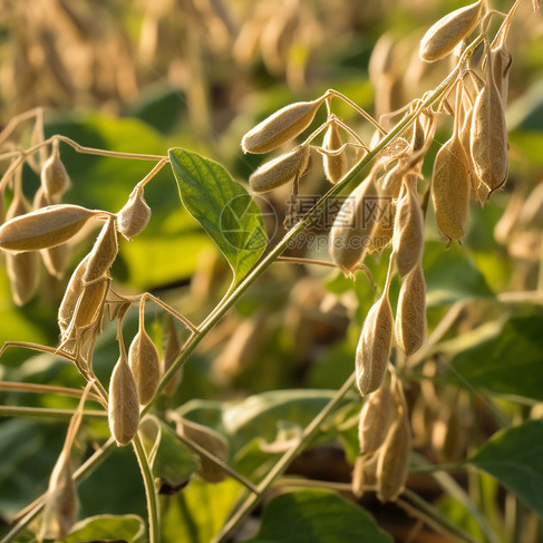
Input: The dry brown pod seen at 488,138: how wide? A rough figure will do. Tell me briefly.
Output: Approximately 1 centimeter.
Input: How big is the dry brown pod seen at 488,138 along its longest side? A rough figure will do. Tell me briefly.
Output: 4 centimeters, roughly.
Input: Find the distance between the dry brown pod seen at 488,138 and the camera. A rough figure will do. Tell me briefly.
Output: 46 centimeters or so.
